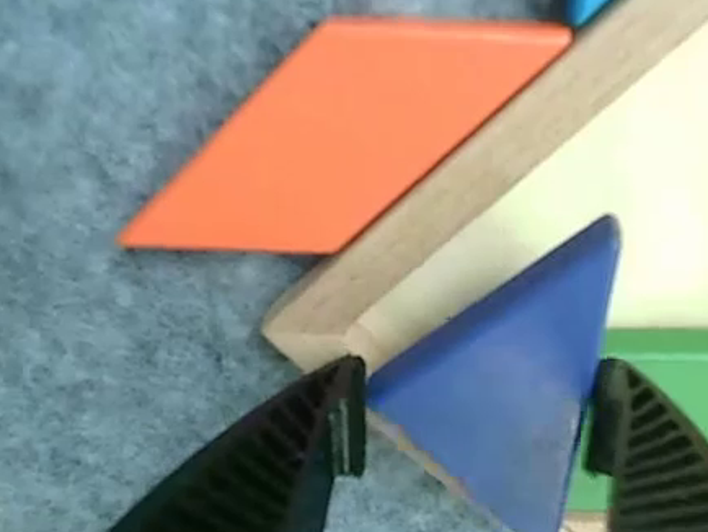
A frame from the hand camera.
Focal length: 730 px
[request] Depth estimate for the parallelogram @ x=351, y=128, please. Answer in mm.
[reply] Approx. 105 mm
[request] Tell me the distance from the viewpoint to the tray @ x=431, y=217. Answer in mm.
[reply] Approx. 110 mm
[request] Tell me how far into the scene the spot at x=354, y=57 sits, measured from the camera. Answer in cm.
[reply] Approx. 10.0 cm
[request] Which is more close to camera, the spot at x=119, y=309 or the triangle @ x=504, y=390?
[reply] The triangle @ x=504, y=390
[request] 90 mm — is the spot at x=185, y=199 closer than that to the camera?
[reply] No
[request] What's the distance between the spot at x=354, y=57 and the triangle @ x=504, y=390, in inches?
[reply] Approx. 2.1 in
